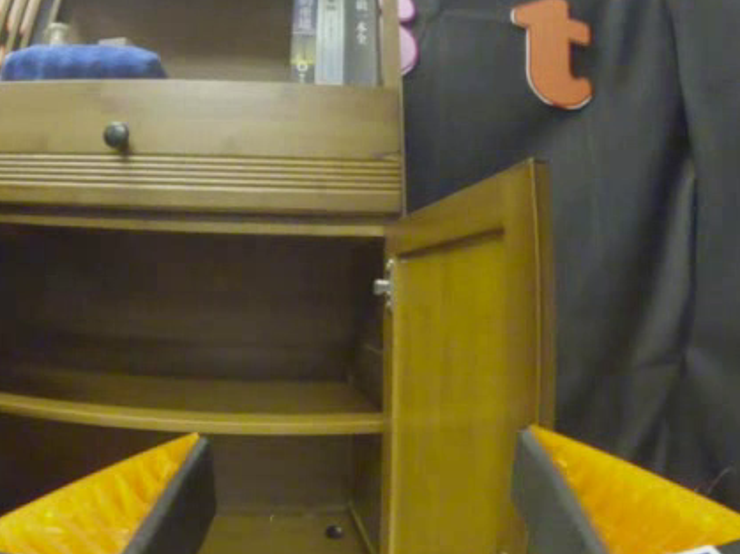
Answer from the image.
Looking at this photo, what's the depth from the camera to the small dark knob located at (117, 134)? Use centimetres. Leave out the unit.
47.0
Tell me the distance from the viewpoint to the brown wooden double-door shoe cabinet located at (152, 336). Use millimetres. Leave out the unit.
830
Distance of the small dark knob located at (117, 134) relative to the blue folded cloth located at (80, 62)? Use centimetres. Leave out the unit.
13.3
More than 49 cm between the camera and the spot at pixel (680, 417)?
yep
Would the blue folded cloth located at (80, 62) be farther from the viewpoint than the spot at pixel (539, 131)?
nope
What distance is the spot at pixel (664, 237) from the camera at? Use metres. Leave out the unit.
1.133
